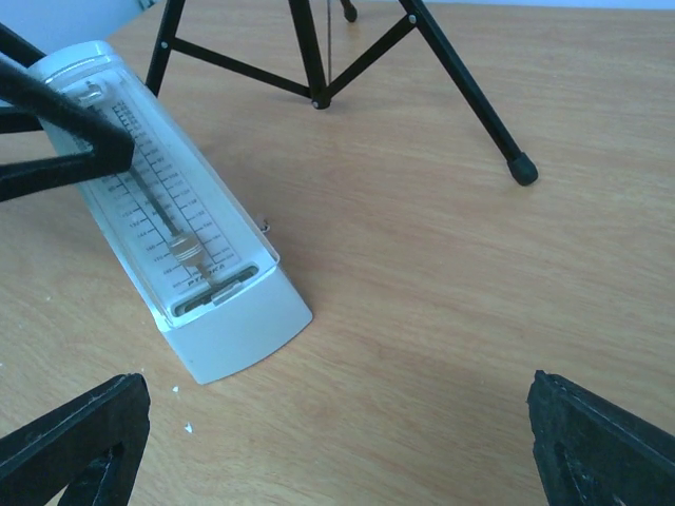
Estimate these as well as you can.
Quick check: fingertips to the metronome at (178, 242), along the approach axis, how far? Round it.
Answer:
Along the tool axis, the metronome at (178, 242) sits beyond the tool tip by 12 cm.
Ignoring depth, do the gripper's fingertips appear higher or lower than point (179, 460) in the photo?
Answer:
The gripper's fingertips are higher in the photo.
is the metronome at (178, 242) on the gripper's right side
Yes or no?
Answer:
No.
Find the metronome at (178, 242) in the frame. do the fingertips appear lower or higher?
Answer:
In the frame, the fingertips appear lower than the metronome at (178, 242).
